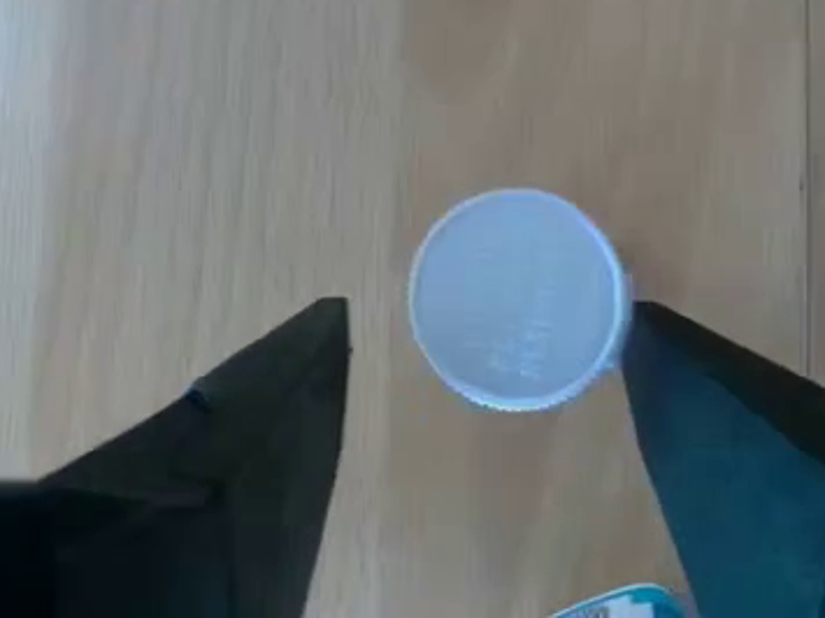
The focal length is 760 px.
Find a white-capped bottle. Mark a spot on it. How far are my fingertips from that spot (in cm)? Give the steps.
Where the fingertips would meet: pixel (503, 338), depth ≈ 11.0 cm
White-capped bottle: pixel (519, 298), depth ≈ 8.9 cm
Forward = object depth − fingertip depth = 8.9 − 11.0 = -2.1 cm
Right of the fingertips ≈ 0.0 cm
Down from the fingertips ≈ -0.8 cm
Distance = √(forward² + right² + down²) = √((-2.1)² + 0.0² + (-0.8)²) = 2.2 cm
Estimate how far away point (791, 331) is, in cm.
13.8
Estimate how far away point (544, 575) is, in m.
0.14
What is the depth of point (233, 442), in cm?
6.4
